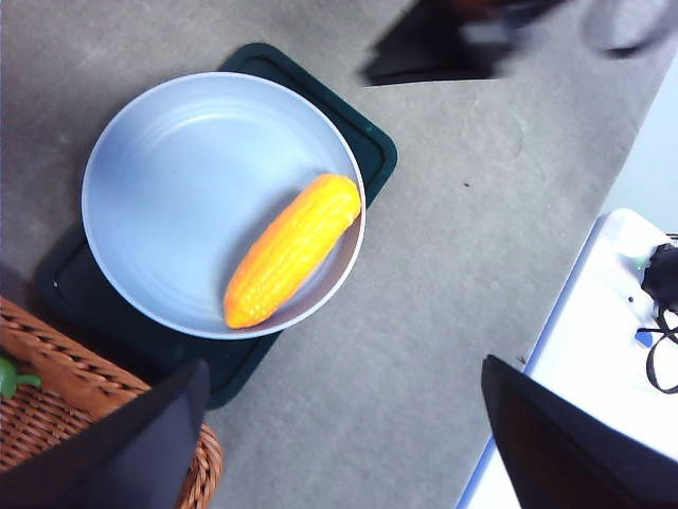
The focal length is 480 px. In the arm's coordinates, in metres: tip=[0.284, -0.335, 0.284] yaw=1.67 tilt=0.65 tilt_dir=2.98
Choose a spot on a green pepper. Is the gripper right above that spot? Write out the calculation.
Green pepper: pixel (11, 379)
Spot straight below the gripper: (282, 381)
Offset right in the image: about -0.167 m
Offset up in the image: about 0.002 m
Image right, in the arm's axes = (cos(yaw), sin(yaw)) = (cos(1.67), sin(1.67)) = (-0.099, 0.995)
Image up, in the arm's axes = (-sin(yaw), cos(yaw)) = (-0.995, -0.099)
Move = offset right * image right + offset up * image up = -0.167 * (-0.099, 0.995) + 0.002 * (-0.995, -0.099) = (0.015, -0.166) m
Goal = tip + move = (0.284, -0.335) + (0.015, -0.166) = (0.299, -0.501) m
Distance to move = sqrt(0.015^2 + (-0.166)^2) = 0.167 m
Lined up (within 0.02 m)? 0.167 >= 0.02, so no
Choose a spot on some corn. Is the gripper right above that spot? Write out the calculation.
Corn: pixel (302, 235)
Spot straight below the gripper: (282, 381)
Offset right in the image: about 0.007 m
Offset up in the image: about 0.103 m
Image right, in the arm's axes = (cos(yaw), sin(yaw)) = (cos(1.67), sin(1.67)) = (-0.099, 0.995)
Image up, in the arm's axes = (-sin(yaw), cos(yaw)) = (-0.995, -0.099)
Move = offset right * image right + offset up * image up = 0.007 * (-0.099, 0.995) + 0.103 * (-0.995, -0.099) = (-0.103, -0.003) m
Goal = tip + move = (0.284, -0.335) + (-0.103, -0.003) = (0.181, -0.338) m
Distance to move = sqrt((-0.103)^2 + (-0.003)^2) = 0.103 m
Lined up (within 0.02 m)? 0.103 >= 0.02, so no
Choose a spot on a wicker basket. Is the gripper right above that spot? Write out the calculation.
Wicker basket: pixel (86, 386)
Spot straight below the gripper: (282, 381)
Offset right in the image: about -0.123 m
Offset up in the image: about -0.003 m
Image right, in the arm's axes = (cos(yaw), sin(yaw)) = (cos(1.67), sin(1.67)) = (-0.099, 0.995)
Image up, in the arm's axes = (-sin(yaw), cos(yaw)) = (-0.995, -0.099)
Move = offset right * image right + offset up * image up = -0.123 * (-0.099, 0.995) + (-0.003) * (-0.995, -0.099) = (0.015, -0.122) m
Goal = tip + move = (0.284, -0.335) + (0.015, -0.122) = (0.299, -0.457) m
Distance to move = sqrt(0.015^2 + (-0.122)^2) = 0.123 m
Lined up (within 0.02 m)? 0.123 >= 0.02, so no
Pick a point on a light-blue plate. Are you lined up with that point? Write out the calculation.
Light-blue plate: pixel (198, 163)
Spot straight below the gripper: (282, 381)
Offset right in the image: about -0.074 m
Offset up in the image: about 0.168 m
Image right, in the arm's axes = (cos(yaw), sin(yaw)) = (cos(1.67), sin(1.67)) = (-0.099, 0.995)
Image up, in the arm's axes = (-sin(yaw), cos(yaw)) = (-0.995, -0.099)
Move = offset right * image right + offset up * image up = -0.074 * (-0.099, 0.995) + 0.168 * (-0.995, -0.099) = (-0.160, -0.090) m
Goal = tip + move = (0.284, -0.335) + (-0.160, -0.090) = (0.124, -0.425) m
Distance to move = sqrt((-0.160)^2 + (-0.090)^2) = 0.184 m
Lined up (within 0.02 m)? 0.184 >= 0.02, so no
